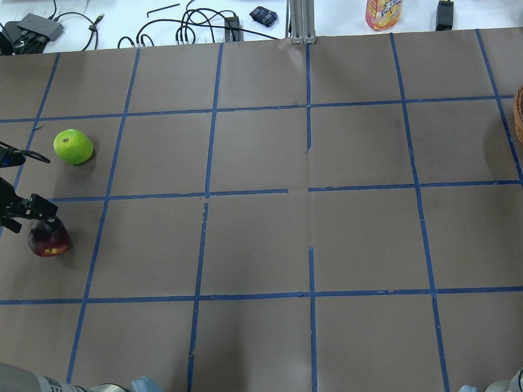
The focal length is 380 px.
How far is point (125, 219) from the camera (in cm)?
87.8
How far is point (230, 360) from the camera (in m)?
0.74
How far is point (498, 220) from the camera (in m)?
0.83
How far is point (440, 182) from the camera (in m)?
0.87
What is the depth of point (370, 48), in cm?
104.7
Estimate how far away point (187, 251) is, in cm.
83.8
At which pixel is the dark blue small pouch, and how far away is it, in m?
(266, 17), 1.204 m
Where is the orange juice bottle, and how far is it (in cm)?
(379, 14), 116.0 cm
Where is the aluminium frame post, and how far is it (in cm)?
(302, 12), 97.5 cm
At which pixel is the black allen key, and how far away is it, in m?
(172, 6), 1.282 m
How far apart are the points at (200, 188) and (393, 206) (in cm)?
44.9
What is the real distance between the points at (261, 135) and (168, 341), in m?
0.51
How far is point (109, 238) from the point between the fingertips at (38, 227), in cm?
14.2
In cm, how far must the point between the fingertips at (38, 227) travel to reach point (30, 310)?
17.6
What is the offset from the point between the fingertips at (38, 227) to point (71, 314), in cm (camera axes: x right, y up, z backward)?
8.6, -18.0, 2.5
